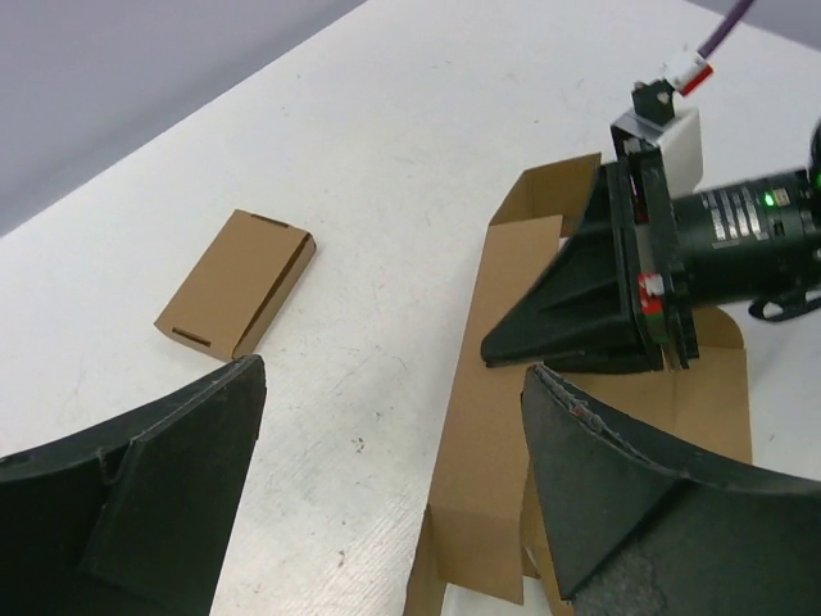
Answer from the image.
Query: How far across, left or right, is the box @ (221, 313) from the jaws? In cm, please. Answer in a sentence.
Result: Relative to the jaws, the side-to-side position of the box @ (221, 313) is 15.3 cm to the left.
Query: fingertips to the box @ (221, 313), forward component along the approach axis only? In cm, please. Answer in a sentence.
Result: The fingertips would draw level with the box @ (221, 313) after a forward move of 18.1 cm.
